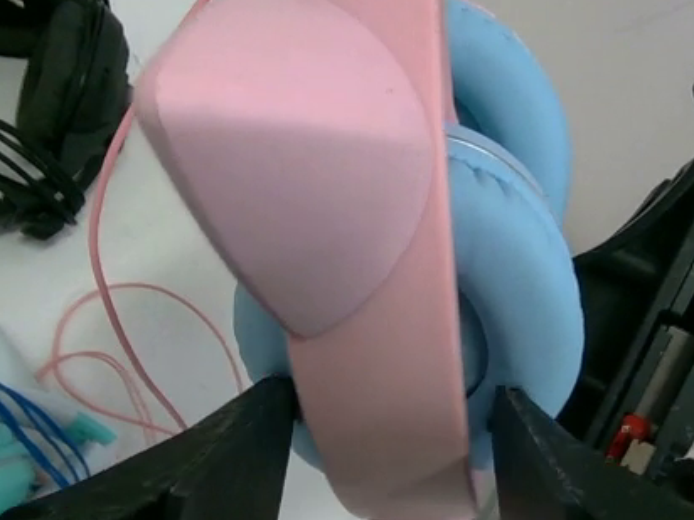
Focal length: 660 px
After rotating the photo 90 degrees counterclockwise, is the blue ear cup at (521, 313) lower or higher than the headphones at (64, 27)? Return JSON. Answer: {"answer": "higher"}
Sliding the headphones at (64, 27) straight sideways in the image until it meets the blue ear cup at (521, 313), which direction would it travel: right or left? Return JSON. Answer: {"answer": "right"}
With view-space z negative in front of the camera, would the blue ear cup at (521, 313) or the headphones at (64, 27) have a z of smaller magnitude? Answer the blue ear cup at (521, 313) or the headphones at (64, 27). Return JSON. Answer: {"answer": "the blue ear cup"}
